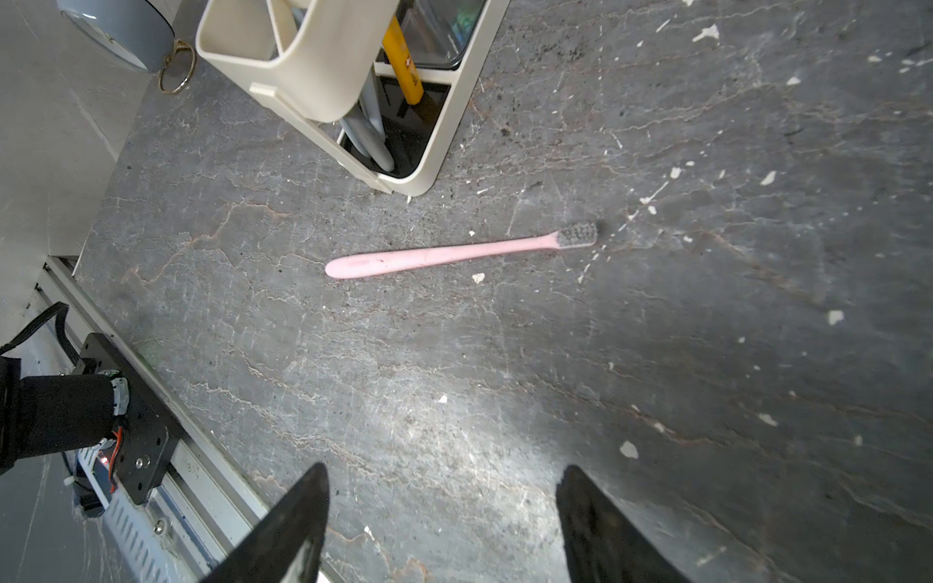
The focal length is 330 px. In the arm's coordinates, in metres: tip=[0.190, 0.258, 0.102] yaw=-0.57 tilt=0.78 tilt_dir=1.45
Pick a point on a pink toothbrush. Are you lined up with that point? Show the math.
Pink toothbrush: pixel (371, 264)
Spot straight below the gripper: (518, 430)
Error right in the image ≈ -0.095 m
Error up in the image ≈ 0.095 m
Image right, in the arm's axes = (cos(yaw), sin(yaw)) = (cos(-0.57), sin(-0.57)) = (0.842, -0.540)
Image up, in the arm's axes = (-sin(yaw), cos(yaw)) = (0.540, 0.842)
Move = error right × image right + error up × image up = -0.095 × (0.842, -0.540) + 0.095 × (0.540, 0.842) = (-0.029, 0.131) m
New position = tip + move = (0.190, 0.258) + (-0.029, 0.131) = (0.161, 0.389) m
Distance to move = √((-0.029)² + 0.131²) = 0.134 m
Lined up (within 0.02 m)? 0.134 ≥ 0.02, so no
